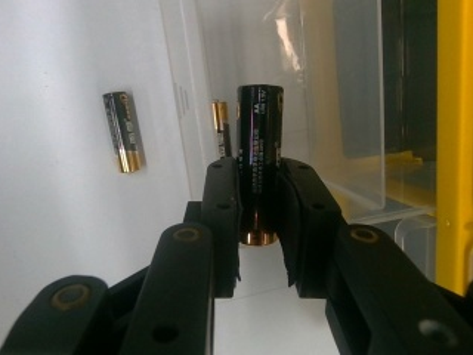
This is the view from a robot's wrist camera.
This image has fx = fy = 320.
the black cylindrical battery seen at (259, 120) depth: 3.9 inches.
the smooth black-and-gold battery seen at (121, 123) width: 0.6 inches.
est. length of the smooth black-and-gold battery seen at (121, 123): 1.9 inches.
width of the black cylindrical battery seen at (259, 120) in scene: 0.5 inches.
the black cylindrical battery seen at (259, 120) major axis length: 2.0 inches.
